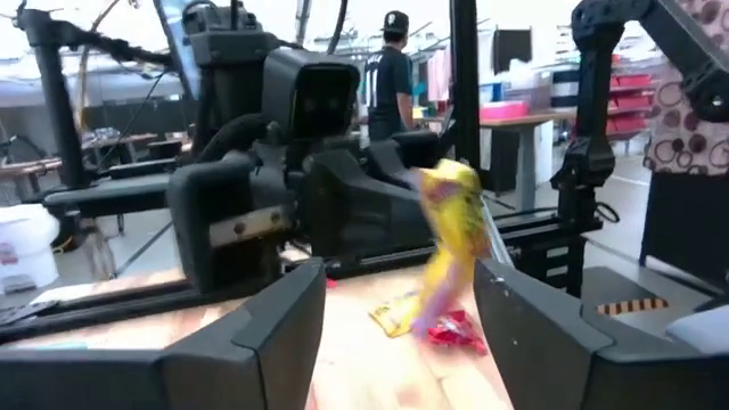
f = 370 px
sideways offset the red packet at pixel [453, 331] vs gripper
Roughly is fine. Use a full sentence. To be in line with the red packet at pixel [453, 331], the fingertips should slide 9 cm right.
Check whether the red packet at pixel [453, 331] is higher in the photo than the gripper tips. No.
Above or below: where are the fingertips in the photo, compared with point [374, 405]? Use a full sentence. The fingertips appear above point [374, 405] in the photo.
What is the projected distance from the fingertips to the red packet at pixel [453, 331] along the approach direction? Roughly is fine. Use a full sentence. The approach depth from the fingertips to the red packet at pixel [453, 331] is about 25 cm.
